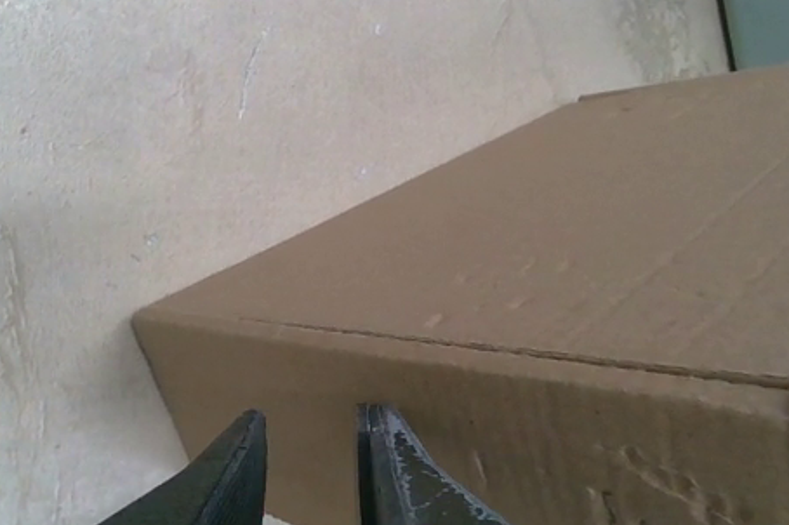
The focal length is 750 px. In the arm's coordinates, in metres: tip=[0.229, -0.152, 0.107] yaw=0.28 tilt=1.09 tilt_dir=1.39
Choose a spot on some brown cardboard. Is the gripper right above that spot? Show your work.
Brown cardboard: at (709, 312)
Going straight down, the gripper lands at: (116, 392)
Offset right in the picture ≈ 0.030 m
Offset up in the picture ≈ 0.020 m
Picture right, in the arm's axes = (cos(yaw), sin(yaw)) = (cos(0.28), sin(0.28)) = (0.961, 0.276)
Picture up, in the arm's axes = (-sin(yaw), cos(yaw)) = (-0.276, 0.961)
Move = offset right · picture right + offset up · picture up = 0.030 · (0.961, 0.276) + 0.020 · (-0.276, 0.961) = (0.023, 0.028) m
Target = tip + move = (0.229, -0.152) + (0.023, 0.028) = (0.252, -0.124) m
Distance to move = √(0.023² + 0.028²) = 0.036 m
Lined up (within 0.02 m)? 0.036 ≥ 0.02, so no
